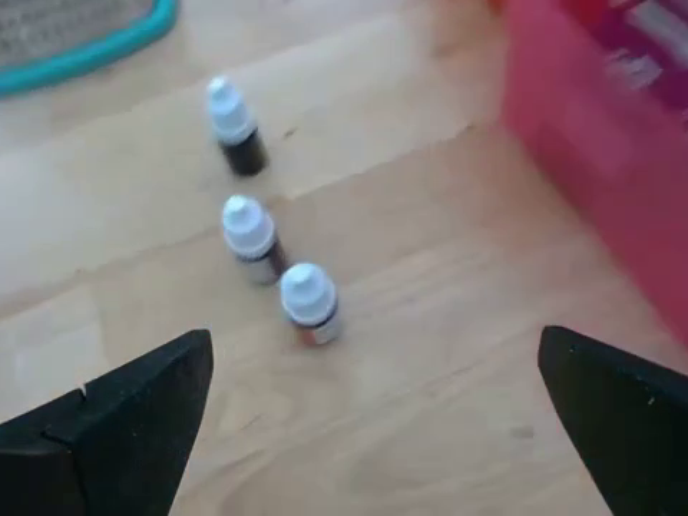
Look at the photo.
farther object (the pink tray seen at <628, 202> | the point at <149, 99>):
point at <149, 99>
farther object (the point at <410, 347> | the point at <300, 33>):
point at <300, 33>
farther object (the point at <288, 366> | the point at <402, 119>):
point at <402, 119>
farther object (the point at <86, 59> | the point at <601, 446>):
point at <86, 59>
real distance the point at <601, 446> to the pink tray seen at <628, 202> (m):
0.11
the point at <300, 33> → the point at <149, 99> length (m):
0.09
